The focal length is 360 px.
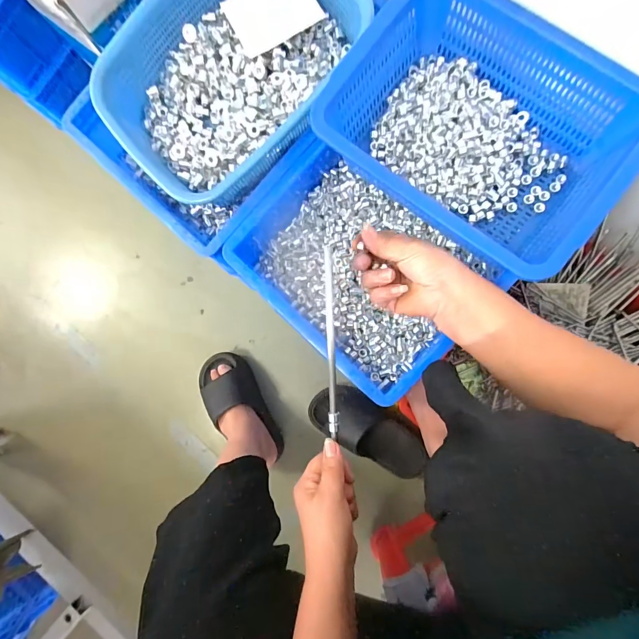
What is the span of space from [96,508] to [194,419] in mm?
318

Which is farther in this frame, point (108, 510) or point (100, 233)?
point (100, 233)

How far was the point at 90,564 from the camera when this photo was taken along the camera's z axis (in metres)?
0.780

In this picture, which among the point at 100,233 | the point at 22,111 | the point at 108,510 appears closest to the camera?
the point at 108,510

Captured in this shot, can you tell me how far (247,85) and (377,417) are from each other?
0.563 metres

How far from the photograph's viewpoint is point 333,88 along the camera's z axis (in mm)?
418

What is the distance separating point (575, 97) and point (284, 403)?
2.190 feet

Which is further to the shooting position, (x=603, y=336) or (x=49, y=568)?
(x=49, y=568)

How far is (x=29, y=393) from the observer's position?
0.867 m

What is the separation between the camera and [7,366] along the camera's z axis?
0.883 meters

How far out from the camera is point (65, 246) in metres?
0.910

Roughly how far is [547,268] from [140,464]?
0.860m

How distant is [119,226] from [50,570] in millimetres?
733

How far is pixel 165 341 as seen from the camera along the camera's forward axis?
84.0 centimetres

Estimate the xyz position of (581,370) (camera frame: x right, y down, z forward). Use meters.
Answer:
(0.235, 0.049, 0.316)

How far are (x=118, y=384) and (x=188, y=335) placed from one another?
19.7cm

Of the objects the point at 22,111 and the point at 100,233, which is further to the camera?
the point at 22,111

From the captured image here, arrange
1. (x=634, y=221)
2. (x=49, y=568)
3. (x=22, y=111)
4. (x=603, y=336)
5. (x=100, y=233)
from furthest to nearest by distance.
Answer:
(x=22, y=111) → (x=100, y=233) → (x=49, y=568) → (x=603, y=336) → (x=634, y=221)

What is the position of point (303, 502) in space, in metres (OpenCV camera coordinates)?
(-0.016, 0.187, 0.347)

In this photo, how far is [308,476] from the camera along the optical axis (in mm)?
362

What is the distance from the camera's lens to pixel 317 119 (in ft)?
1.352

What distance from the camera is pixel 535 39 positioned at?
0.412m

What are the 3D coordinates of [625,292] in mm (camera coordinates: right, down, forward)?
(475, -37, 556)
